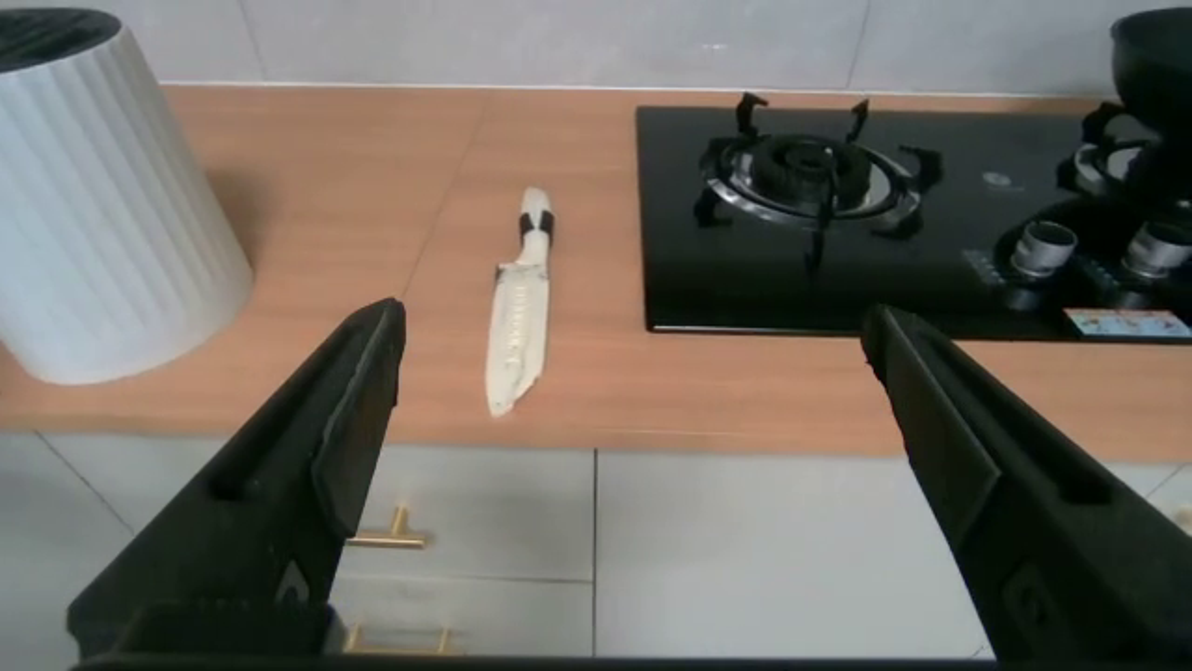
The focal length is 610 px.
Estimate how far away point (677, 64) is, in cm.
77.8
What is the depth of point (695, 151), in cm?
61.8
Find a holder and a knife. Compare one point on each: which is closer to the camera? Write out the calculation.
Holder: at (103, 196), depth ≈ 36.6 cm
Knife: at (518, 308), depth ≈ 44.2 cm
Compare the depths: 36.6 < 44.2
Closer to the camera: holder
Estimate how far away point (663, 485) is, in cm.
42.6
